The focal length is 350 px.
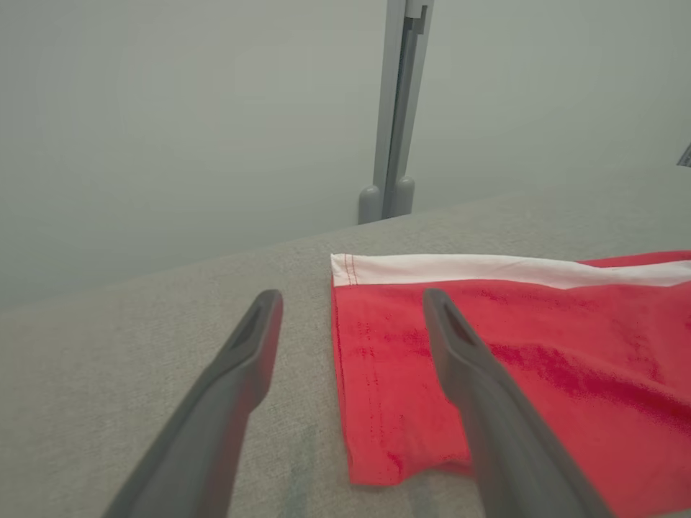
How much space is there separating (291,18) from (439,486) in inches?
19.48

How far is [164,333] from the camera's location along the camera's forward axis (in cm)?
23.4

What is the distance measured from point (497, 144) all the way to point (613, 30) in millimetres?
277

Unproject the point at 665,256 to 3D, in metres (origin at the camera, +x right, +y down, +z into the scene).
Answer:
(0.246, -0.002, 0.256)

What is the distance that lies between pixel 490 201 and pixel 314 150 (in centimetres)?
28.5

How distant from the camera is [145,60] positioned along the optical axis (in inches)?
15.80

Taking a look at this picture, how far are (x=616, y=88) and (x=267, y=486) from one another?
0.937 meters

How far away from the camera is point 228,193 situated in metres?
0.537

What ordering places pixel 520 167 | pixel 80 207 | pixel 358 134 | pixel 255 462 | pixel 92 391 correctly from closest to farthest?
pixel 255 462 → pixel 92 391 → pixel 80 207 → pixel 358 134 → pixel 520 167

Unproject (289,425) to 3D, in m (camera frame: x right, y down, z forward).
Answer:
(-0.029, 0.087, 0.180)

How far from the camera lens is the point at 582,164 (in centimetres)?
82.9

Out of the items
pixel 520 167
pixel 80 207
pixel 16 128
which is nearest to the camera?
pixel 16 128

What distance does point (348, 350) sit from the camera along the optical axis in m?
0.207

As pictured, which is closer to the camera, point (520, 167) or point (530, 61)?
point (530, 61)

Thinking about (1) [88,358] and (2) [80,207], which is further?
(2) [80,207]

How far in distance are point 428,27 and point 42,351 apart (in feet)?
1.886

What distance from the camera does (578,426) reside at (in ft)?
0.521

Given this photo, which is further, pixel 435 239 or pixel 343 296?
pixel 435 239

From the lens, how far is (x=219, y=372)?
0.241ft

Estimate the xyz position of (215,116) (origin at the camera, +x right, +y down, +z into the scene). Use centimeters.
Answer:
(-16.6, -18.3, 46.5)

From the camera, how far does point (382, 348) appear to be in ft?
0.679

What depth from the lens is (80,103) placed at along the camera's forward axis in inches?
15.77

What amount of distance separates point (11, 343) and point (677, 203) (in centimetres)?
62.7
